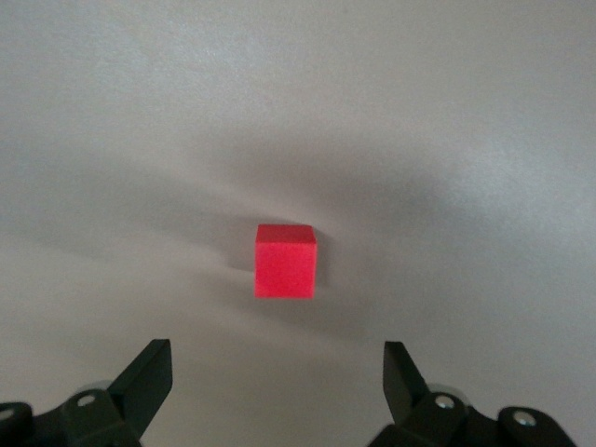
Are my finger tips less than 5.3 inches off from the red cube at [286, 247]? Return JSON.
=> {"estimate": true}
